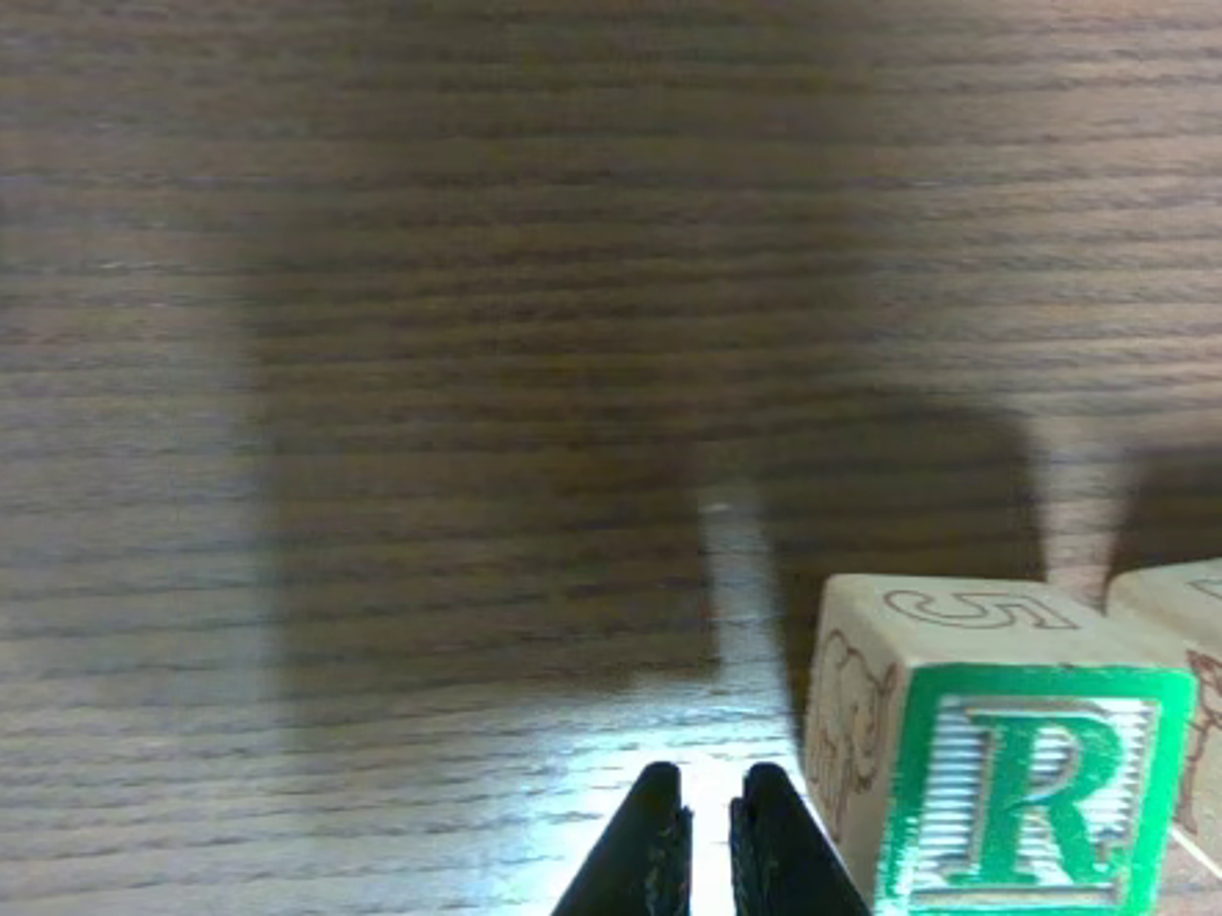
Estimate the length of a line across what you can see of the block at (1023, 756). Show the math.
Physical span ~ 4.0 cm
Opposite edges: (807, 745), (1179, 765)
Span in pixels = sqrt((1179 - 807)**2 + (765 - 745)**2) = 373 px
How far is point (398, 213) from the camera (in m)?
0.10
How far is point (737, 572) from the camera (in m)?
0.11
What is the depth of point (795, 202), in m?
0.10
